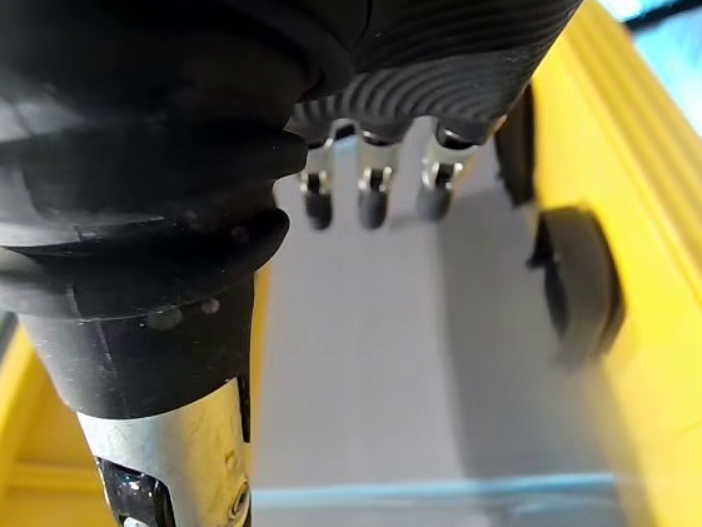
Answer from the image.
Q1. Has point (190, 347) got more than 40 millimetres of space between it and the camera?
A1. Yep.

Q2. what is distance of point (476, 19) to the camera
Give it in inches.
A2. Estimated at 3.1 inches.

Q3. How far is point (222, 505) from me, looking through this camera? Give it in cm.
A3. Somewhere near 9.2 centimetres.

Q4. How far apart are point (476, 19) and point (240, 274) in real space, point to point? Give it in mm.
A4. approx 68 millimetres

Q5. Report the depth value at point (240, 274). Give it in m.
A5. About 0.067 metres.

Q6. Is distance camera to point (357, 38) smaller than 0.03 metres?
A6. Nope.

